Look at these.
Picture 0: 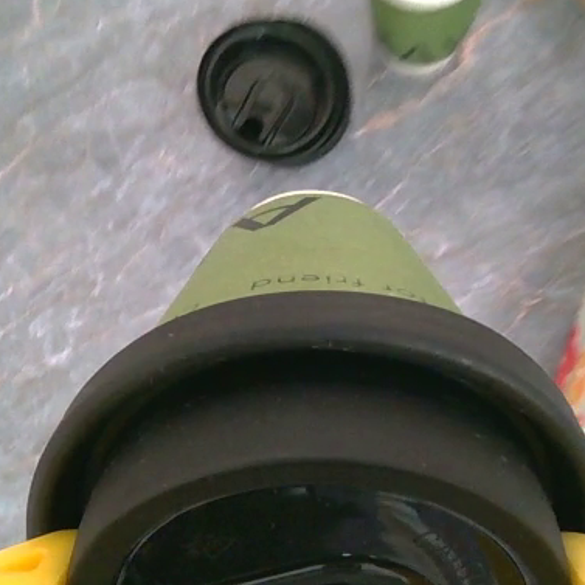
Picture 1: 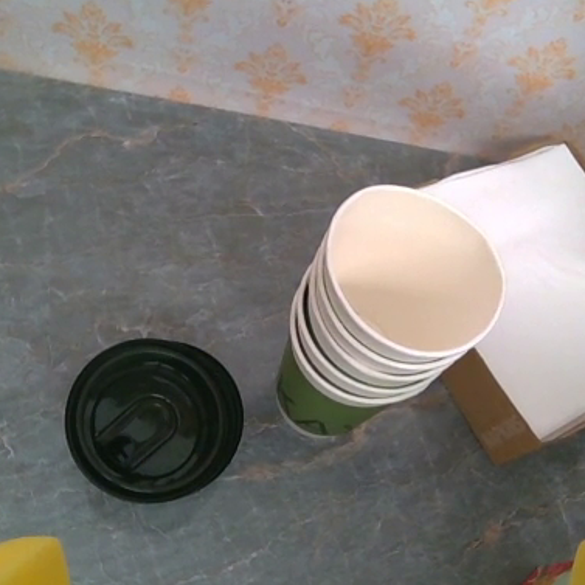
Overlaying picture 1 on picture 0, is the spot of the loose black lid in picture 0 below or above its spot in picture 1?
above
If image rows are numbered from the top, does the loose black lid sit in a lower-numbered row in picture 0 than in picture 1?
yes
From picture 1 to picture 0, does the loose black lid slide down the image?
no
